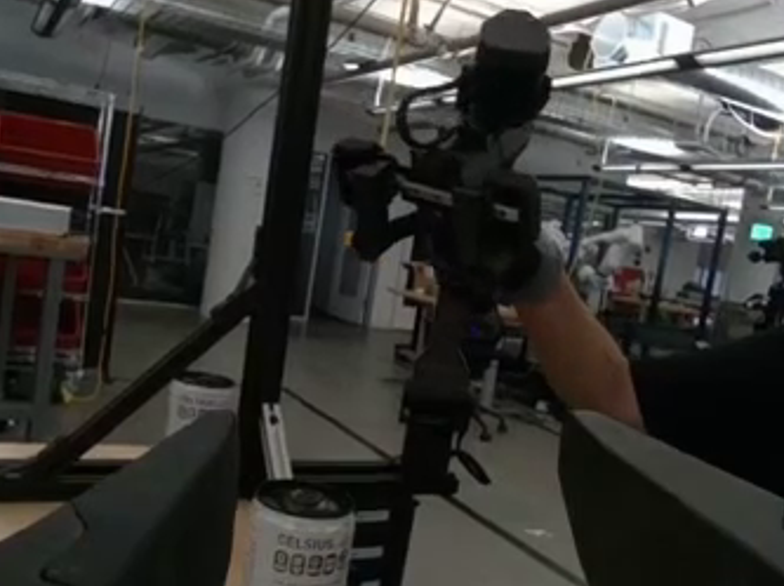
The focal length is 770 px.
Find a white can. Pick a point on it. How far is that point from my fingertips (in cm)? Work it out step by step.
Where the fingertips would meet: pixel (414, 453), depth ≈ 11.0 cm
White can: pixel (206, 384), depth ≈ 65.8 cm
Forward = object depth - fingertip depth = 65.8 - 11.0 = 54.8 cm
Right of the fingertips ≈ -12.9 cm
Down from the fingertips ≈ 3.7 cm
Distance = √(forward² + right² + down²) = √(54.8² + (-12.9)² + 3.7²) = 56.4 cm
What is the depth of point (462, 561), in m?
2.965
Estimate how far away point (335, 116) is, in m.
5.194
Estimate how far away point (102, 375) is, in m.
4.037
